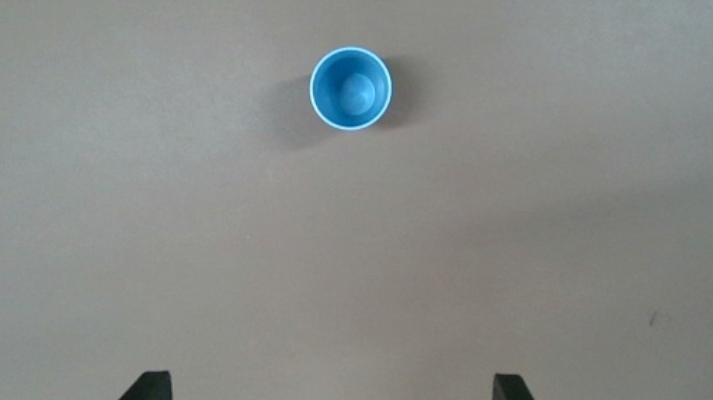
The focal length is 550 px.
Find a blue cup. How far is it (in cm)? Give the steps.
Location: (351, 86)
Edge pixels: (350, 47), (350, 129)
Size in pixels = 129 - 47 = 82 px
Actual size ≈ 8.2 cm
Distance = focal length × actual size / size in pixels = 550 × 8.2 / 82 = 55.0 cm
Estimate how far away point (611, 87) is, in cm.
61.6
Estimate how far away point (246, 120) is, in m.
0.623
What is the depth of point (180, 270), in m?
0.649
